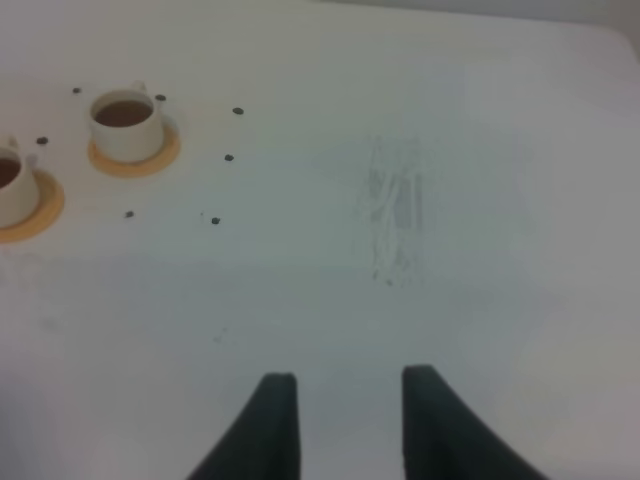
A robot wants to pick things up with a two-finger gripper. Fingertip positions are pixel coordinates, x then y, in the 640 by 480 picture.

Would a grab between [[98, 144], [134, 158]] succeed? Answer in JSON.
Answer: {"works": false, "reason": "too_narrow"}

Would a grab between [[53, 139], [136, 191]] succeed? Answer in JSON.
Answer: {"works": false, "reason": "slips"}

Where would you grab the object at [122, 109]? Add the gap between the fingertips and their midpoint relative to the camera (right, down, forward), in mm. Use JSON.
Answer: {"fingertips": [[80, 148], [178, 129]], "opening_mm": 74, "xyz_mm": [-146, -82, 470]}

